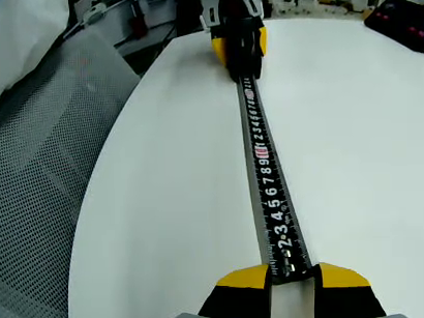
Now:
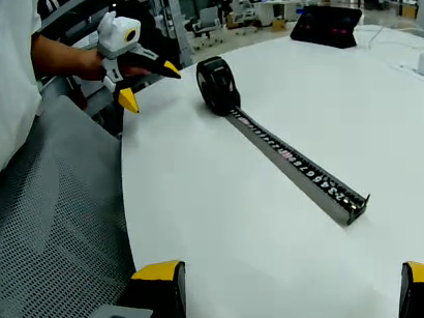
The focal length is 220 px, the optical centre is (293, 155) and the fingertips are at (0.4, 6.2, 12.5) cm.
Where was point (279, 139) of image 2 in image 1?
[269, 130]
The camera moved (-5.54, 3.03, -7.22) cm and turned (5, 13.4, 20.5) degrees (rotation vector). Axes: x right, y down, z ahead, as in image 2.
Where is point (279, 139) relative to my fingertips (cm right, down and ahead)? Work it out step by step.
Same point in image 1: (269, 130)
Lens distortion: small
With the camera's turn undone = (269, 130) rotated by (-5, -13.4, -20.5) degrees = (212, 168)
Parallax in x = 212 - 279 = -67 px
Pixels from centre = 212 - 293 = -81 px
Depth = (focal length * move right - pixels from centre * move ahead) / parallax = (220 * (-5.54) - (-81) * (-7.22)) / (-67) = (-1218.8 - 584.82) / (-67) = -1803.62 / (-67) = 26.9 cm
Right of the camera = (x - centre x) * depth / focal length = (279 - 293) * 26.9 / 220 = -1.7 cm
Down from the camera = (y - centre y) * depth / focal length = (139 - 155) * 26.9 / 220 = -2.0 cm
From the fingertips = (right, down, depth) - fingertips = (-1.7, -2.0, 26.9) - (0.4, 6.2, 12.5) = (-2.1, -8.2, 14.4) cm
Is that point where the fingertips would close? no
